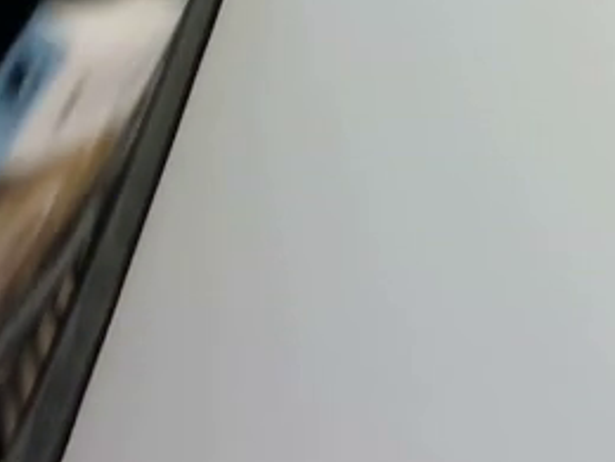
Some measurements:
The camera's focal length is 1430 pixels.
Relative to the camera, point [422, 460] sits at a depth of 61.1 centimeters.
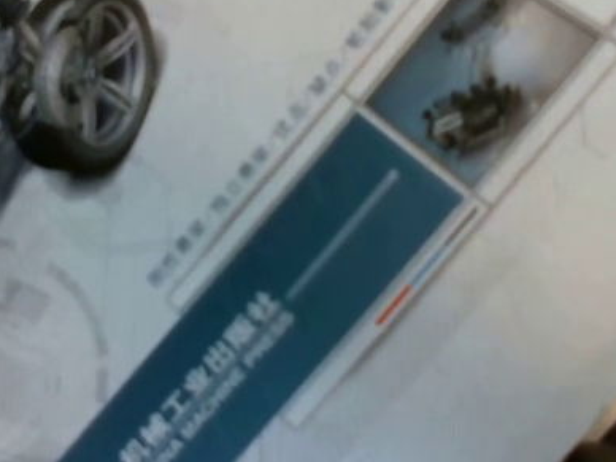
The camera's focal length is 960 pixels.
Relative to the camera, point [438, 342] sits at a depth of 15.3 centimeters.
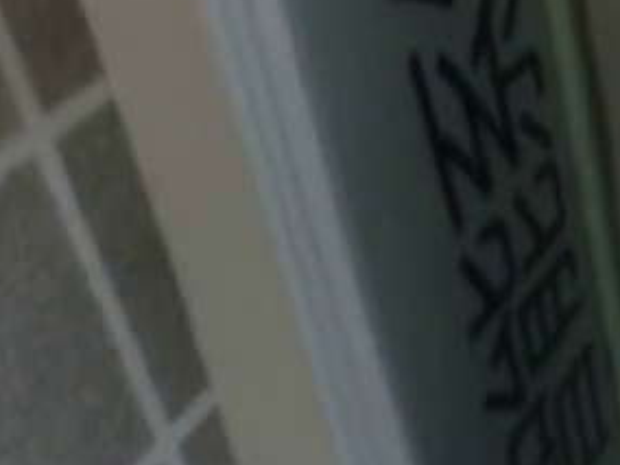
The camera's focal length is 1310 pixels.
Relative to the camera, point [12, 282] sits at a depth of 15.0 centimeters.
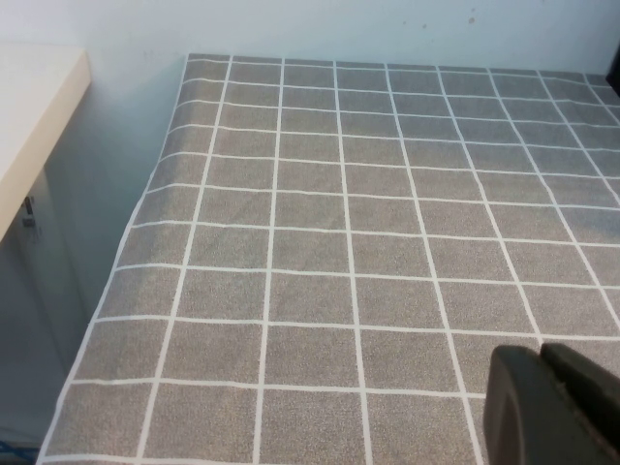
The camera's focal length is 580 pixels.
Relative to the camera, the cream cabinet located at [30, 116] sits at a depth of 47.9 centimeters.
